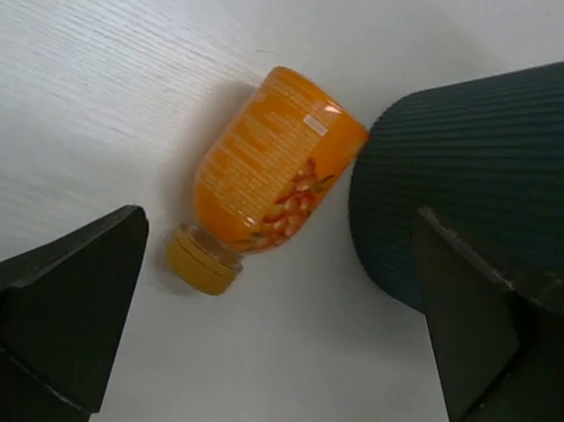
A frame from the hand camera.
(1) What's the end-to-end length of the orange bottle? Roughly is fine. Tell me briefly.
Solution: About 12 centimeters, I think.
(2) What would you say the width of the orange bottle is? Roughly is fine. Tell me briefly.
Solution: Something like 6 centimeters.
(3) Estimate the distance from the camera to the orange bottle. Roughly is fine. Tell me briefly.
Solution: Roughly 22 centimeters.
